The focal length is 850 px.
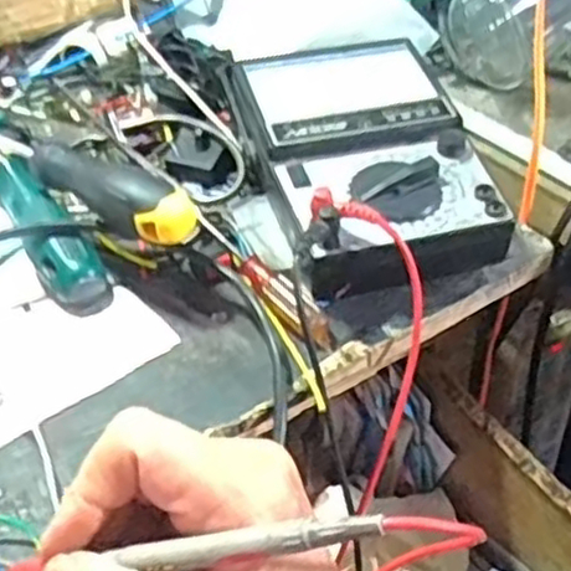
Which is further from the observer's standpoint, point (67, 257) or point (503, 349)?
point (503, 349)

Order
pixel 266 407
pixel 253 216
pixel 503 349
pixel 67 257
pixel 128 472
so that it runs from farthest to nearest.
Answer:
pixel 503 349, pixel 253 216, pixel 67 257, pixel 266 407, pixel 128 472

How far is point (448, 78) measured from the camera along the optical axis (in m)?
0.574

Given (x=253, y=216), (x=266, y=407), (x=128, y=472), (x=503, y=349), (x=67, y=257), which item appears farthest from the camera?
(x=503, y=349)

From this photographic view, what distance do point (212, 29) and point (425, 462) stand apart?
332mm

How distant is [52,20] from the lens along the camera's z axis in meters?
0.563

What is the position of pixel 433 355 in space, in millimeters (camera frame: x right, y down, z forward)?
(87, 41, 493)

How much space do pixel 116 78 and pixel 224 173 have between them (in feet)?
0.371

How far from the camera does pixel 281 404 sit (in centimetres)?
37.5

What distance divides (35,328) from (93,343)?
0.031 m

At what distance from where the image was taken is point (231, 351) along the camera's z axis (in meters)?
0.404

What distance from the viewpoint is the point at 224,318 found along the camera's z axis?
0.419m

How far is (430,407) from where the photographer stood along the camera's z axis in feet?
1.608

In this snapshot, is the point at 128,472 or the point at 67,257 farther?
the point at 67,257

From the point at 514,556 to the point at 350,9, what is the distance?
36.4cm

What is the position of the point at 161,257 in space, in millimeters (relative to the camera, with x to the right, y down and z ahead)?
(-63, -14, 451)

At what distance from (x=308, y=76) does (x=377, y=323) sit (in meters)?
0.171

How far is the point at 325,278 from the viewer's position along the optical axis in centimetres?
41.0

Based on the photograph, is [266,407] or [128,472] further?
[266,407]

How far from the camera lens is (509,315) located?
0.518m

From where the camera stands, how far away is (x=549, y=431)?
624 millimetres

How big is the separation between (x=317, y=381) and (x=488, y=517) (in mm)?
177

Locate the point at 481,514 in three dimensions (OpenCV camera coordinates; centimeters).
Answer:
(11.6, 13.6, 49.5)
